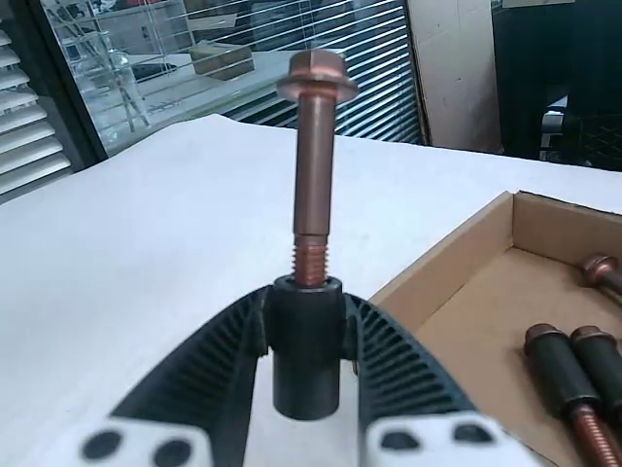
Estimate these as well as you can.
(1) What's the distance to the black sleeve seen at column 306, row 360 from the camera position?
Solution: 12 centimetres
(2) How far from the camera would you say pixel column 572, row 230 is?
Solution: 27 centimetres
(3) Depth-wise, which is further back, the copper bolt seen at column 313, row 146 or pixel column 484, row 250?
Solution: pixel column 484, row 250
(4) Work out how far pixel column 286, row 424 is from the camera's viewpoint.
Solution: 22 centimetres
